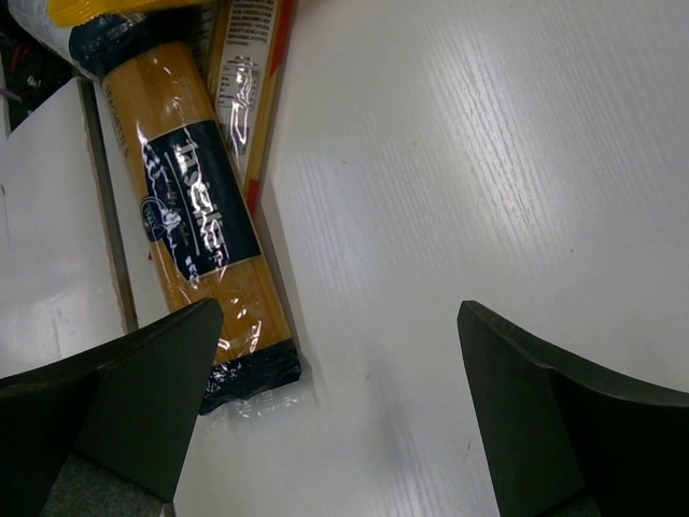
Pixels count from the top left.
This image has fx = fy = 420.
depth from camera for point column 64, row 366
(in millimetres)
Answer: 87 mm
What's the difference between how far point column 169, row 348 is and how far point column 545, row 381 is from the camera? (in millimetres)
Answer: 30 mm
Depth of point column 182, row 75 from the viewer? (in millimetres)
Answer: 297 mm
